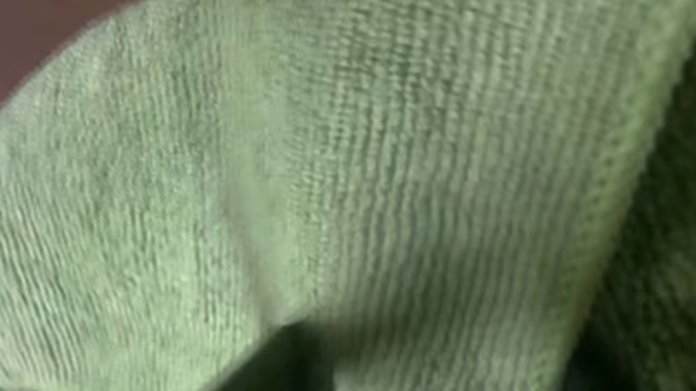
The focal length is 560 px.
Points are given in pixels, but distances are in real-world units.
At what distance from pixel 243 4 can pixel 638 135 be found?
0.07 meters

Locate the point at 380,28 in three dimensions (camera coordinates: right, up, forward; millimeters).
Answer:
(5, 24, 79)

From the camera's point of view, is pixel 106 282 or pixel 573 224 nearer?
pixel 573 224

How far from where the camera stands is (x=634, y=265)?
0.08m

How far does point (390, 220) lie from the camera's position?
0.08 m

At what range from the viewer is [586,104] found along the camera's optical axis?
7.0cm

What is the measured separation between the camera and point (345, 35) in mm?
82

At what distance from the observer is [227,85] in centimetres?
10.0

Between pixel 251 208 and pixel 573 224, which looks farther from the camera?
pixel 251 208

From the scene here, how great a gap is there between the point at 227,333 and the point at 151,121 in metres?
0.04

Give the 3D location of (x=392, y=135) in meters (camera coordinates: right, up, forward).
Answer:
(0.007, 0.009, 0.081)

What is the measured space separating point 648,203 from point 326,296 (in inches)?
2.02

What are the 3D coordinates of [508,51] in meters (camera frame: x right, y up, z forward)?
(0.021, 0.019, 0.072)

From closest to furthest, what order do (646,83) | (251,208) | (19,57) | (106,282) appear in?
1. (646,83)
2. (251,208)
3. (106,282)
4. (19,57)

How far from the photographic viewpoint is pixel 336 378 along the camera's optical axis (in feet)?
0.31

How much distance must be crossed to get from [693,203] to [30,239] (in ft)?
0.43

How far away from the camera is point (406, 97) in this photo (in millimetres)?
79

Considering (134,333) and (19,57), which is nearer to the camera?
(134,333)

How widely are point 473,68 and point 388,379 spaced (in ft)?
0.17

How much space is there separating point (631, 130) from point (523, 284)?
27mm

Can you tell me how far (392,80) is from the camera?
0.08 meters

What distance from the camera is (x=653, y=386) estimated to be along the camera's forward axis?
81 mm

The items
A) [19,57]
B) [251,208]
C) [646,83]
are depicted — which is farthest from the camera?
[19,57]
